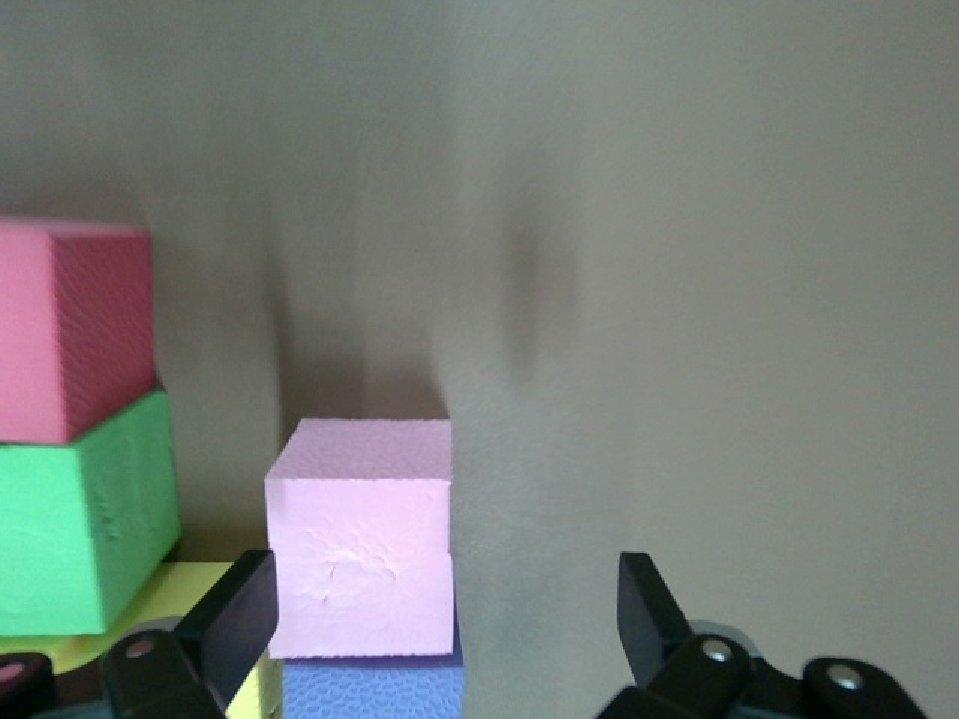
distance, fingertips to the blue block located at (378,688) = 0.053 metres
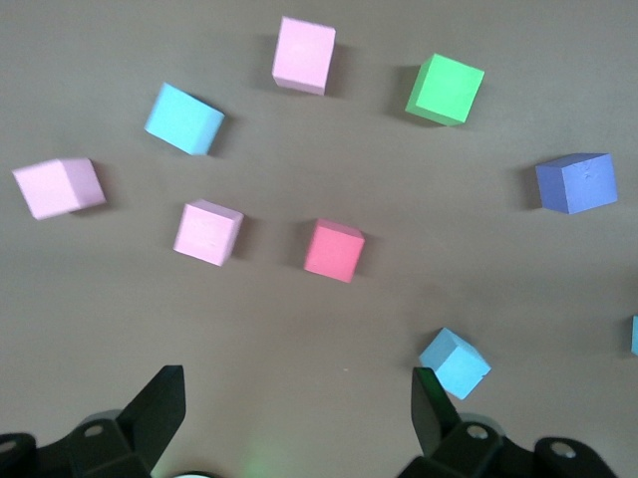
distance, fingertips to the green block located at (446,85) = 0.399 metres
